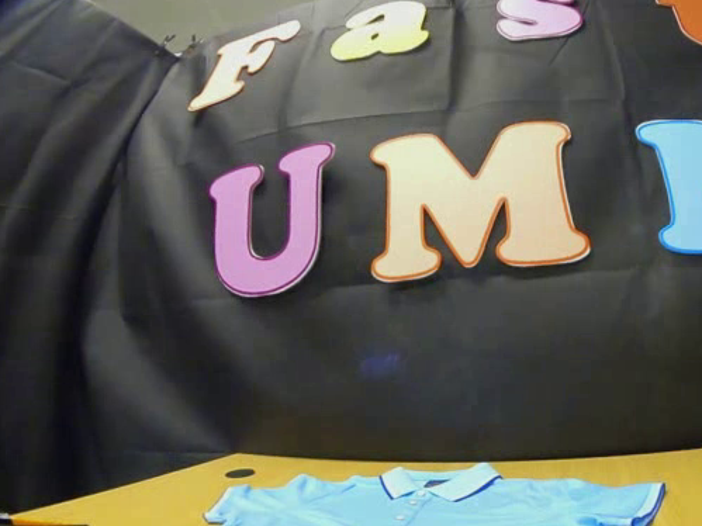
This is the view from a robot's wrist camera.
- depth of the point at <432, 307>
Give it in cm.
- It's roughly 72 cm from the lens.
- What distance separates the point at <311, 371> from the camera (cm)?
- I'd estimate 79 cm.
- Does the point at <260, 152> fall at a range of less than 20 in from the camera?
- No
